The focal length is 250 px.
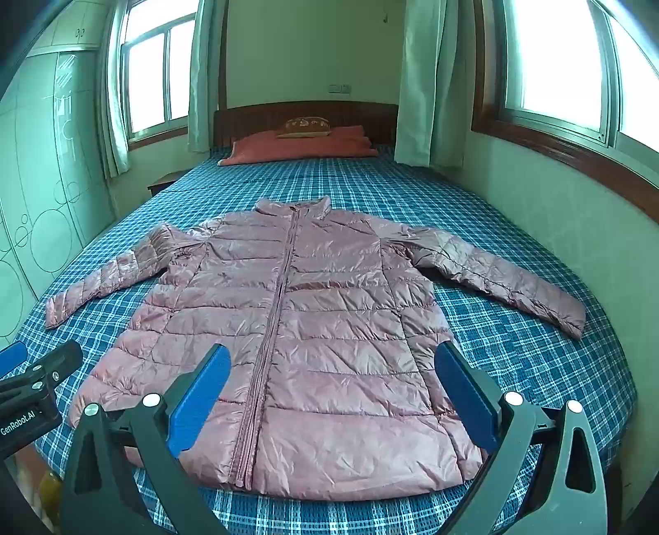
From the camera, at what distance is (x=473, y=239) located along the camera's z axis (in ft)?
1.879

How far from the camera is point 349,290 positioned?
0.396 meters

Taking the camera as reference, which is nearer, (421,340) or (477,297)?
(421,340)

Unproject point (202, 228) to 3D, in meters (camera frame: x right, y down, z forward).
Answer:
(-0.331, -0.121, 0.570)

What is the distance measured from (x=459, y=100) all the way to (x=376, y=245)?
90.6 centimetres

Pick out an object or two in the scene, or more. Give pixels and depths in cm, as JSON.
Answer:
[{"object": "bed", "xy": [514, 362], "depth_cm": 28.4}, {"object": "pink quilted jacket", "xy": [313, 329], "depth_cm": 33.1}, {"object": "red pillow", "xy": [300, 146], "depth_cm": 142.3}]

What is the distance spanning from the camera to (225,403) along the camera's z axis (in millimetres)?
224

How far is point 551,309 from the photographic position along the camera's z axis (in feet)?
1.113

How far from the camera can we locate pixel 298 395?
23.9 centimetres

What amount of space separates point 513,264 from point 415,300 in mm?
299

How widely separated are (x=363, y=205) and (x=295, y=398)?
613mm

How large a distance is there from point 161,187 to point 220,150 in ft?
1.831

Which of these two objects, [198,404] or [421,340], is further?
[421,340]

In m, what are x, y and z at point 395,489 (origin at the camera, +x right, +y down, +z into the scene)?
(0.053, 0.184, 0.157)

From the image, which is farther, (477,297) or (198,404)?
(477,297)

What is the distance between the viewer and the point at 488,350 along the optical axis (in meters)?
0.307

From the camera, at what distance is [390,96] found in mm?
1650

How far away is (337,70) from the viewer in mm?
1527
